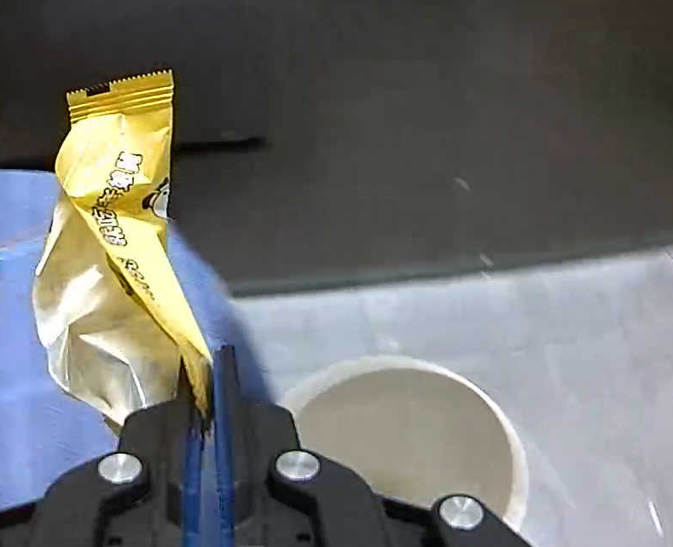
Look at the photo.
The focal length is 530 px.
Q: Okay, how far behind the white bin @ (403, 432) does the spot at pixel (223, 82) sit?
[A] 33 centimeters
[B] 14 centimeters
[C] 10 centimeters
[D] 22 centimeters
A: A
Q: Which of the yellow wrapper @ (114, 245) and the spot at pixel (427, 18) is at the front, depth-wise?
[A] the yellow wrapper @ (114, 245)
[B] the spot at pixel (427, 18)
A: A
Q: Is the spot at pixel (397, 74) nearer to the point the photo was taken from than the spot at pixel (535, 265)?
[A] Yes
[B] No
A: A
